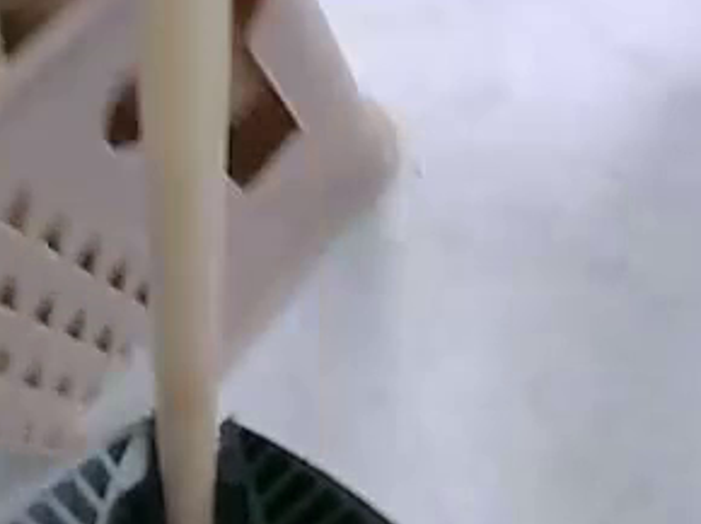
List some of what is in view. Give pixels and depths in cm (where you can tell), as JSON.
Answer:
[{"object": "chopstick", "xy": [182, 39]}, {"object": "basket", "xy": [25, 310], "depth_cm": 25.2}]

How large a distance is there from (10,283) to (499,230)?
149mm

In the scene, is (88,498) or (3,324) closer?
(88,498)

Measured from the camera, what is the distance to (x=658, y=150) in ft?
1.04

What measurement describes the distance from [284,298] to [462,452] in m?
0.07

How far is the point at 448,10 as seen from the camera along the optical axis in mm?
347

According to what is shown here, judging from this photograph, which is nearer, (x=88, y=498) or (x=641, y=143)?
(x=88, y=498)

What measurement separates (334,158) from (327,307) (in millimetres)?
51

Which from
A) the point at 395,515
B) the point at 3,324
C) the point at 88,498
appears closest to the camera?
the point at 88,498

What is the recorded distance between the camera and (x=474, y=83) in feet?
1.11

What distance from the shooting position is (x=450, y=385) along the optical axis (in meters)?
0.32

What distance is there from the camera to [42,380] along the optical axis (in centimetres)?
28.4

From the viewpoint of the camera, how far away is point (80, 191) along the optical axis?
0.23 meters

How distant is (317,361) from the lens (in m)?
0.33

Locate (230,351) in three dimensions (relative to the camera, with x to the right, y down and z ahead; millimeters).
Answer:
(-37, 28, 335)

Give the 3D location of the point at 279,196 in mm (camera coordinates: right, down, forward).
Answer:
(-20, -18, 299)

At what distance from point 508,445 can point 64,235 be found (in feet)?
0.46

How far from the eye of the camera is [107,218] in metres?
0.25
